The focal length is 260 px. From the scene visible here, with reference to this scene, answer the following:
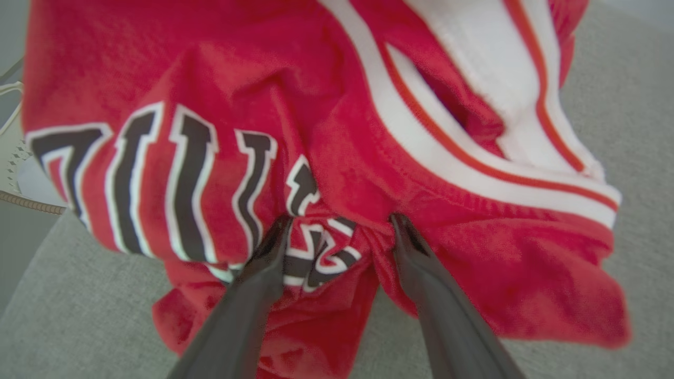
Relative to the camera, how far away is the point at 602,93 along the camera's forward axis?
0.127 m

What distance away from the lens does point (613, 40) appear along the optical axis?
141 millimetres

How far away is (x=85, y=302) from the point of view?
4.00 inches

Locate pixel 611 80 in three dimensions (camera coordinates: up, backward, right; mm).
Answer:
(55, -129, 146)

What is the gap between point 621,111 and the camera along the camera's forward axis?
0.121m

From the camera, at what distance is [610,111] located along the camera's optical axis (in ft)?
0.401

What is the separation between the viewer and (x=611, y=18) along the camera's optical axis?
0.496 ft

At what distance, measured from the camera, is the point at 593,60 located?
0.135 metres

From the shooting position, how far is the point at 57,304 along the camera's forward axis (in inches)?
4.04

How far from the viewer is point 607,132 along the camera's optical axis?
11.8cm
